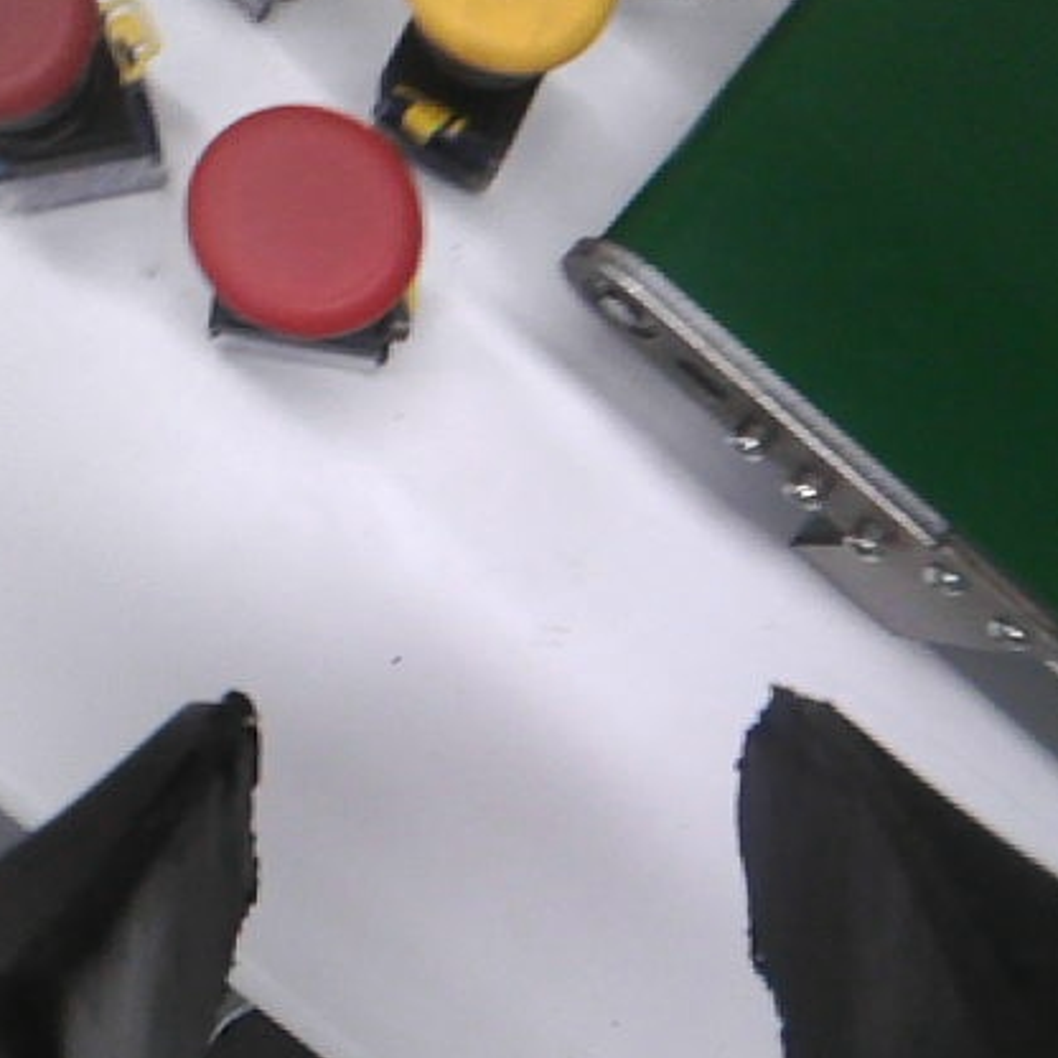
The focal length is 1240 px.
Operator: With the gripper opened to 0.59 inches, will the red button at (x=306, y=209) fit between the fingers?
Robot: No.
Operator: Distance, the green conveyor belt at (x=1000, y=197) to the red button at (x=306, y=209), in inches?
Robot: 4.9 inches.
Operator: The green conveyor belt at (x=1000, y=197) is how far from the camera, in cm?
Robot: 22.6 centimeters.
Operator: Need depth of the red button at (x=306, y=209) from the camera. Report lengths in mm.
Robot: 202 millimeters.
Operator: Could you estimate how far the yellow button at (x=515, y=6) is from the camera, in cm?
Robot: 20.9 centimeters.
